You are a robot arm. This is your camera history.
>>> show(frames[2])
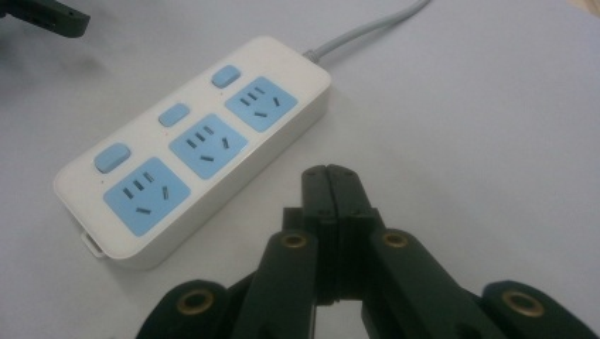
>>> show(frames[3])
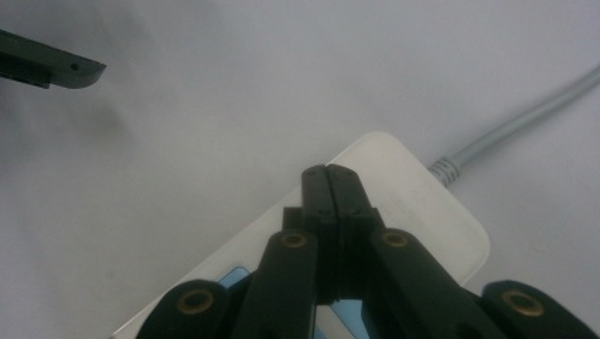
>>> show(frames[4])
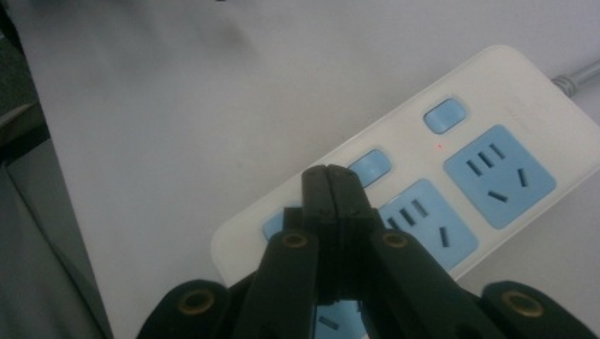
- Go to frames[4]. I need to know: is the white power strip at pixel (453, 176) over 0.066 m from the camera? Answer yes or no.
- yes
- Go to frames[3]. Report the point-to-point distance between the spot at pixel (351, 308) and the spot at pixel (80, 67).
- ~0.149 m
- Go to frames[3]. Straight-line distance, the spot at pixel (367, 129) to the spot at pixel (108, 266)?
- ~0.147 m
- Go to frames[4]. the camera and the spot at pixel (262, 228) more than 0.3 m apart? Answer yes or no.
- no
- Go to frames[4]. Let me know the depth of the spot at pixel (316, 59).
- ~0.177 m
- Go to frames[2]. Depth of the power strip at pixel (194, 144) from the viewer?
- ~0.176 m
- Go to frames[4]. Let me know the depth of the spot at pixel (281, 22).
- ~0.184 m
